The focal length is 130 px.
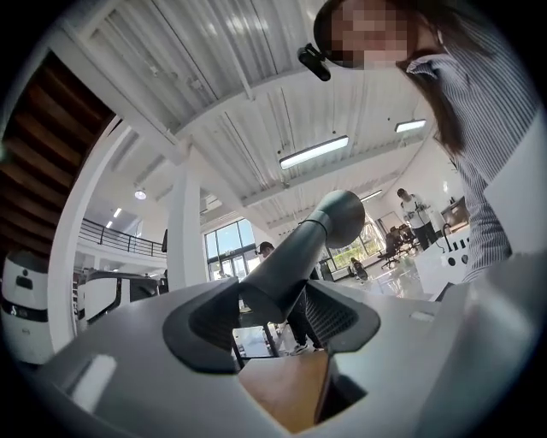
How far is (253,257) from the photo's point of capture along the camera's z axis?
257.74 inches

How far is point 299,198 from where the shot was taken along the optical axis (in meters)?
3.723

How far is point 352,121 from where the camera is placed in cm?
174.3

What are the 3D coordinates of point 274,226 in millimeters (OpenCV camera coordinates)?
(64, 329, 4668)

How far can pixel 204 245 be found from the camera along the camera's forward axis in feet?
25.441

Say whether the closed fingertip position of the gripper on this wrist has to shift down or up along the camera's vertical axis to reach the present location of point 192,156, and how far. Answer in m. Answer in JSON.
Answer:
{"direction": "up", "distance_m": 0.844}

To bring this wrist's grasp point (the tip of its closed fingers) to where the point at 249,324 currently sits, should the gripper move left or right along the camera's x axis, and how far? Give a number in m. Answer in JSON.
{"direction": "left", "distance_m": 0.249}

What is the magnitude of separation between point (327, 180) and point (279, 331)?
3.444 m

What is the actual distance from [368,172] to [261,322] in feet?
14.937

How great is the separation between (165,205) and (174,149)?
6.371 metres

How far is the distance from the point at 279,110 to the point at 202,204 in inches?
237.27

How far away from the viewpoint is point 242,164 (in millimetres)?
2081

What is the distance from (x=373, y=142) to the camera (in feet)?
7.417

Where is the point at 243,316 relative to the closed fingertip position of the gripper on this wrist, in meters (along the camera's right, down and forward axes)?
(-0.314, 0.973, 1.007)

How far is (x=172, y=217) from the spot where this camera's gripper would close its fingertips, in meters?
1.358

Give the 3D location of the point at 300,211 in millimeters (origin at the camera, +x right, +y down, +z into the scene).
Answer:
(983, -199, 4562)

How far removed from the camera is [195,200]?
1241 mm

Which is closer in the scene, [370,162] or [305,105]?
[305,105]

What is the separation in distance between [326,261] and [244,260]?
4.199 m

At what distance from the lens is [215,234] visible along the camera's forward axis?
784.8 cm

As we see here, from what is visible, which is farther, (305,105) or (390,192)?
(390,192)

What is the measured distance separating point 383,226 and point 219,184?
7.212m

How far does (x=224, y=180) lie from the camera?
7.320 feet

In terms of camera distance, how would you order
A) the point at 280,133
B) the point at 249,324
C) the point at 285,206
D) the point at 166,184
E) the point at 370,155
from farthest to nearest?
the point at 166,184 → the point at 285,206 → the point at 370,155 → the point at 280,133 → the point at 249,324

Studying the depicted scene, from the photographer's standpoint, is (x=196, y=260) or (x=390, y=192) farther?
(x=390, y=192)

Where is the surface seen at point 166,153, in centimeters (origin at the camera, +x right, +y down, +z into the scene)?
(-126.8, -75.8, 118.3)

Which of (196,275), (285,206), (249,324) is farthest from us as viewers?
(285,206)
